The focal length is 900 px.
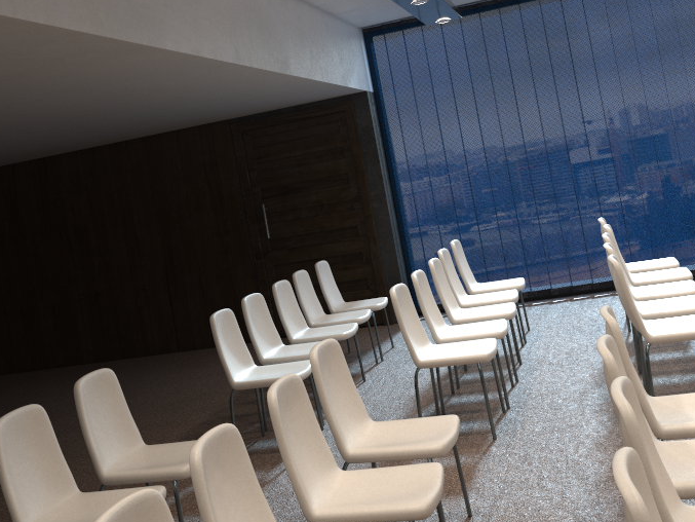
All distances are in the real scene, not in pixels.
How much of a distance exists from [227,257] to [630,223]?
4247 millimetres

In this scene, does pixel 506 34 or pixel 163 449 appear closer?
pixel 163 449

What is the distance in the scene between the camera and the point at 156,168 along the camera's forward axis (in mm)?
10030

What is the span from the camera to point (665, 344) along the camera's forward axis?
6741 millimetres

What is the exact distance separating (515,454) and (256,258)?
5370mm

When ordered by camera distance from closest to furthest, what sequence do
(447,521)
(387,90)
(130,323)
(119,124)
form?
(447,521) < (119,124) < (387,90) < (130,323)

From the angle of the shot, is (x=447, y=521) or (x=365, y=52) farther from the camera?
(x=365, y=52)

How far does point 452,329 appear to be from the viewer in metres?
6.23

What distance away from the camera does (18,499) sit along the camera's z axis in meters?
3.63

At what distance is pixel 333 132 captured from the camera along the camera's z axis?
9.53 meters

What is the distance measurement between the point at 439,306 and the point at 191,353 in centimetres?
276

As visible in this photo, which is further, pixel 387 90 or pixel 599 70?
pixel 387 90

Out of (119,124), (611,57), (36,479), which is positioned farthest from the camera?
(611,57)

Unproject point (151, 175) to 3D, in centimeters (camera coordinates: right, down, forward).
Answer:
(-222, -97, 1006)

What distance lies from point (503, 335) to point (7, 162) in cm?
679

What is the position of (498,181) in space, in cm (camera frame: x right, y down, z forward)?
(156, -83, 934)

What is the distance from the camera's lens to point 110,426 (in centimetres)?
442

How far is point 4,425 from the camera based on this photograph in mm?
3659

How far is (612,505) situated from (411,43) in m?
6.24

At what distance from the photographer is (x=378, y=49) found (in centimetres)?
947

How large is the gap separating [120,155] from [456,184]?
3.81 m

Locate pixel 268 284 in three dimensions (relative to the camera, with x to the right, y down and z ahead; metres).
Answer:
(-0.87, 0.24, 9.91)

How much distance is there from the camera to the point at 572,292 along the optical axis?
30.5ft
